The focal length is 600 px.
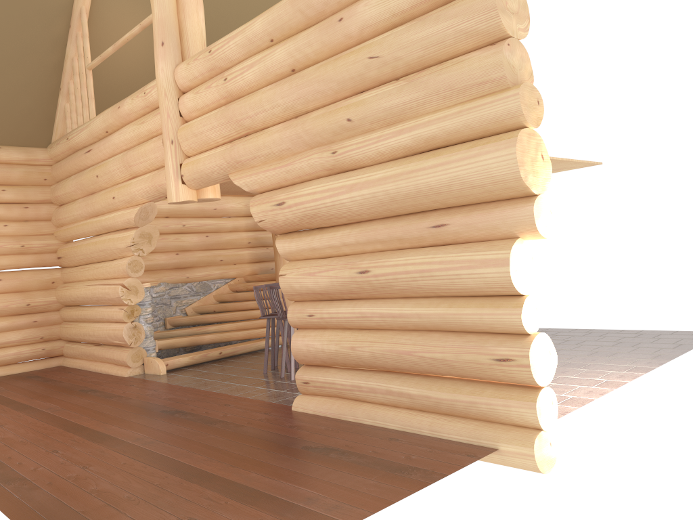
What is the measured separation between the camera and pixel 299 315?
21.4 ft

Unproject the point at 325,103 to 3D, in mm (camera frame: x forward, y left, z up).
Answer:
(6216, 221, 1616)

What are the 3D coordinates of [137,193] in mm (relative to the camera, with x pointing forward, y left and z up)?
(9218, 3207, 1013)

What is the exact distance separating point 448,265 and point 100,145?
7509mm

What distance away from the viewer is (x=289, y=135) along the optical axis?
6444mm

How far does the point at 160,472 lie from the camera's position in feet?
16.0

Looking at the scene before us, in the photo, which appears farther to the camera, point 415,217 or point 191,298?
point 191,298

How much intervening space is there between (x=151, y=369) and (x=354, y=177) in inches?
232

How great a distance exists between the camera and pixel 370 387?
19.0ft

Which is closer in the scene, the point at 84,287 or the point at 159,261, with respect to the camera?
the point at 84,287

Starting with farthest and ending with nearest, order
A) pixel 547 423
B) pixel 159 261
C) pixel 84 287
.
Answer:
pixel 159 261, pixel 84 287, pixel 547 423

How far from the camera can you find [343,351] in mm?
5985

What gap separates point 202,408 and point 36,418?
212 centimetres

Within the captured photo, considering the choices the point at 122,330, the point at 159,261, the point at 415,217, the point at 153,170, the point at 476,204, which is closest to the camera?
the point at 476,204

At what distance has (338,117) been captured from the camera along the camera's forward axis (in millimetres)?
5871

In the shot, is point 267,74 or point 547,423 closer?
point 547,423

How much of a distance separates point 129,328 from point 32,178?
4.26m

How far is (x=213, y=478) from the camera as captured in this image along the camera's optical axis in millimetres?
4621

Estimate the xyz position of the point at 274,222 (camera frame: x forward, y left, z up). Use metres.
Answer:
(6.70, 0.80, 0.42)

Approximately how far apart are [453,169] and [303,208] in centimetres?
193

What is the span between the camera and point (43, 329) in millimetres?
11919

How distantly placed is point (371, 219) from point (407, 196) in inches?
27.2

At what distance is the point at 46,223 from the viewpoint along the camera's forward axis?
1204 centimetres
